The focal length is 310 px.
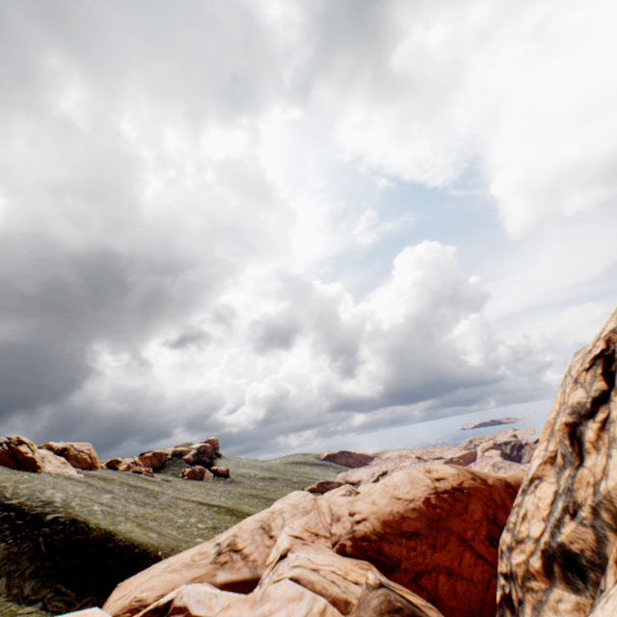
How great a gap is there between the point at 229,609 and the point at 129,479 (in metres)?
71.1

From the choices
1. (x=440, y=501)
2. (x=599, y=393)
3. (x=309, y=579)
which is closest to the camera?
(x=599, y=393)

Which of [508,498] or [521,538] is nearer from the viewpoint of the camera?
[521,538]

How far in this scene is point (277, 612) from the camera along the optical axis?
7.41 m

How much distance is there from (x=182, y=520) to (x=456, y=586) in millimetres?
48612

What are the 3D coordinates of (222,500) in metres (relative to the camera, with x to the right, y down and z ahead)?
(-18.72, 41.73, 66.94)

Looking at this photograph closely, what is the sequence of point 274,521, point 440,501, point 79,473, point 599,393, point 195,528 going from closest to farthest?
point 599,393 → point 440,501 → point 274,521 → point 195,528 → point 79,473

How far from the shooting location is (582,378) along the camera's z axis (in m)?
10.1

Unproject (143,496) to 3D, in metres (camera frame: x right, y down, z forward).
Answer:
(-29.93, 33.94, 55.84)

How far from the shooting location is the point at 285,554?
48.2 ft

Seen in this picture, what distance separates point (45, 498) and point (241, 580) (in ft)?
90.1

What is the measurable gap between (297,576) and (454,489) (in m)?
9.47

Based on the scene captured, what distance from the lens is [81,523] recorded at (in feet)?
87.9

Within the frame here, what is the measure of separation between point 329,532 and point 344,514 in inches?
56.4

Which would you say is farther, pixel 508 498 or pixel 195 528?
pixel 195 528

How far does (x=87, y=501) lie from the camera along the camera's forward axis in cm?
3134

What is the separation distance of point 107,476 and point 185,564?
197 ft

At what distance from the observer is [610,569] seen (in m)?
7.61

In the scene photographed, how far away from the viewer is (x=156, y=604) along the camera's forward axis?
36.1ft

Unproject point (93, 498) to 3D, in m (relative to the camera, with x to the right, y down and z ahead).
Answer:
(-31.20, 27.70, 44.88)

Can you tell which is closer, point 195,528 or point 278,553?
point 278,553

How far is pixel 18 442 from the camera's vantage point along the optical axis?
5406 centimetres

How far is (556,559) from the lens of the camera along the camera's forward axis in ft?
29.0
